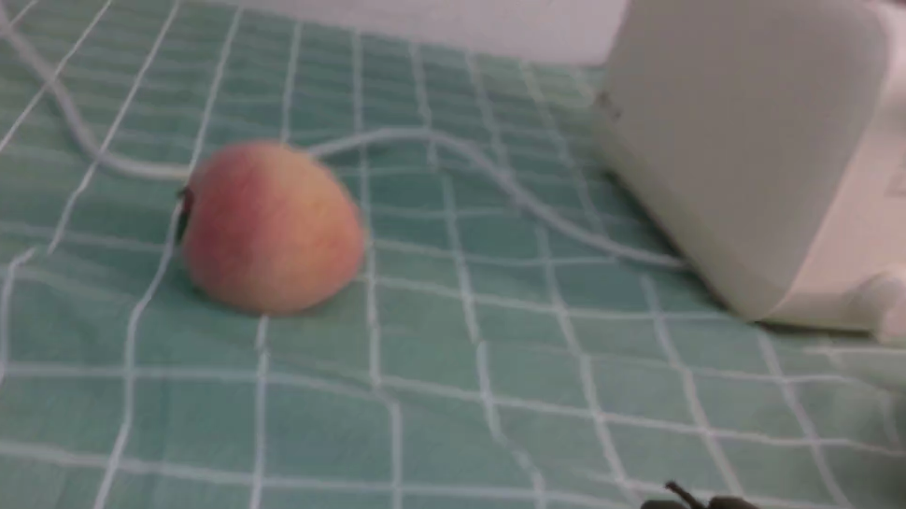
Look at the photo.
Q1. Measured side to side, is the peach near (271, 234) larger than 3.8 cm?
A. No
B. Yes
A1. B. Yes

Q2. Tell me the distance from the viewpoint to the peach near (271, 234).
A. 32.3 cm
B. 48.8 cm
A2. A. 32.3 cm

